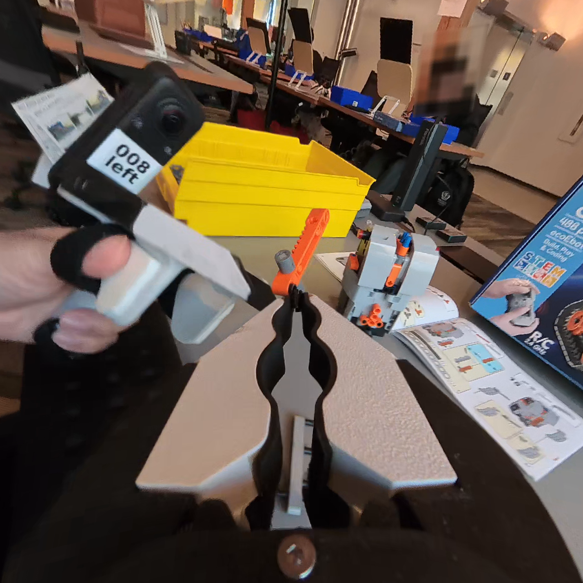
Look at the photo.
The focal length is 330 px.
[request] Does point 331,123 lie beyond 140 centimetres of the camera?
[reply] yes
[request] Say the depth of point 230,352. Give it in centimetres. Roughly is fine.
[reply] approx. 10 centimetres
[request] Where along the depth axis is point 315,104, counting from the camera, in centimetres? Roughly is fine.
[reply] approx. 301 centimetres
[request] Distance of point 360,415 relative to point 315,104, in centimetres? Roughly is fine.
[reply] approx. 334 centimetres
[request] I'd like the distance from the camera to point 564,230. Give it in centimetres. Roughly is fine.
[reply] approx. 37 centimetres
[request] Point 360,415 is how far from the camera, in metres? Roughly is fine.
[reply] approx. 0.07 metres
